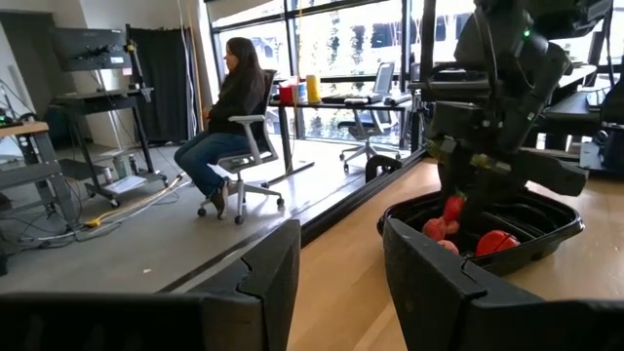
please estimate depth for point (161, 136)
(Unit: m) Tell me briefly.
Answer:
It's roughly 3.91 meters from the lens.
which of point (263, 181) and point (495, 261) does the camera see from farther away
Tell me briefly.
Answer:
Point (263, 181) is deeper.
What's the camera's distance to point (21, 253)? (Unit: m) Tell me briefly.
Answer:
That's 2.18 meters.
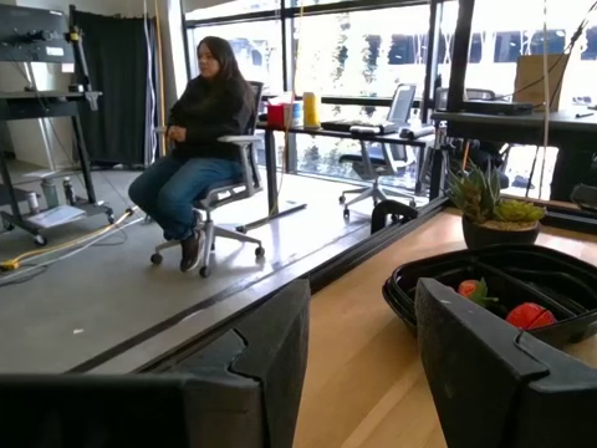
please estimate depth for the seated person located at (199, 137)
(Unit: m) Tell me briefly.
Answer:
It's roughly 2.17 meters from the lens.
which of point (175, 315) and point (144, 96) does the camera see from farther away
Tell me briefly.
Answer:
Point (144, 96) is deeper.
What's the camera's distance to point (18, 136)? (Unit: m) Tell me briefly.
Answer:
That's 4.10 meters.
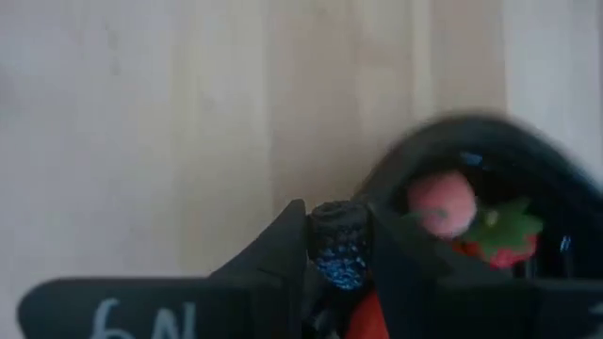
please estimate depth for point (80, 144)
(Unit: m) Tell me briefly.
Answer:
It's roughly 0.14 meters from the lens.
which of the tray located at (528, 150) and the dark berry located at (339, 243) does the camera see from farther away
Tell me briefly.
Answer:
The tray is deeper.
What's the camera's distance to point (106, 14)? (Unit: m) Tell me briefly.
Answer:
That's 0.14 meters.
